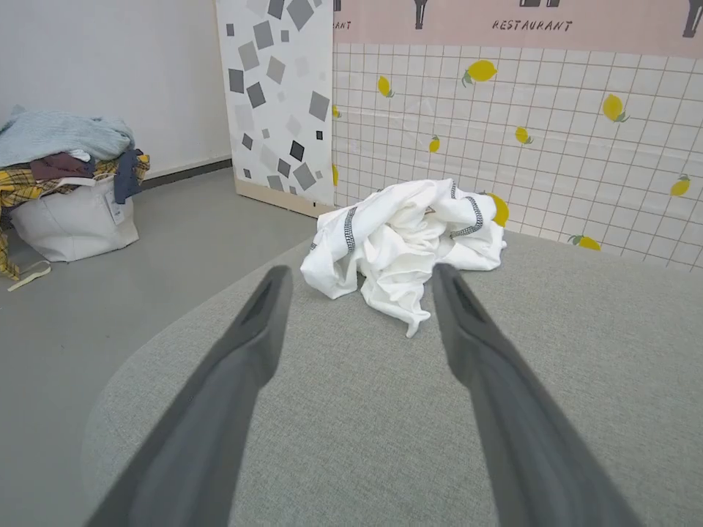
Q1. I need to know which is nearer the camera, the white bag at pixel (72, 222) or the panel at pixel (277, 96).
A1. The white bag

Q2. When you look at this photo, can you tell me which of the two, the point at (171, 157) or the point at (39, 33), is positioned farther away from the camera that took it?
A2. The point at (171, 157)

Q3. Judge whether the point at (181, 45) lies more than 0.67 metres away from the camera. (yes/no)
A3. Yes

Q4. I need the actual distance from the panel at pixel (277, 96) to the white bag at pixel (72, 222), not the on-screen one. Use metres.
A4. 0.791 metres

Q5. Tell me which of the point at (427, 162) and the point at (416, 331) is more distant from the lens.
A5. The point at (427, 162)

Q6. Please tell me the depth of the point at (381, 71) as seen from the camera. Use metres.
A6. 1.036 metres

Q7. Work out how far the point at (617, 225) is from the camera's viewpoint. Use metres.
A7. 0.884 metres

